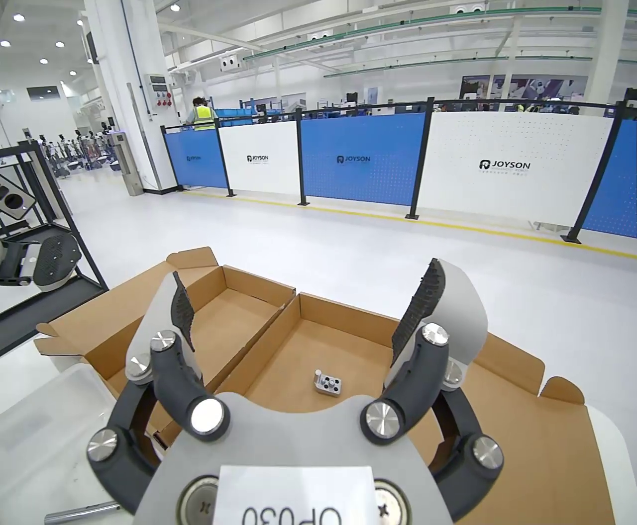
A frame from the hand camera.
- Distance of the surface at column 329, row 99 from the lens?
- 5.774 m.
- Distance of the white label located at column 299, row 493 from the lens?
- 0.046 m.
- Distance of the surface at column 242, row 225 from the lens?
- 2.533 m.
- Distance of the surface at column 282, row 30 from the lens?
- 5.041 m.
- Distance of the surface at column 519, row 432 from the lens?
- 0.268 m.
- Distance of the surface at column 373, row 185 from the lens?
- 2.374 m.
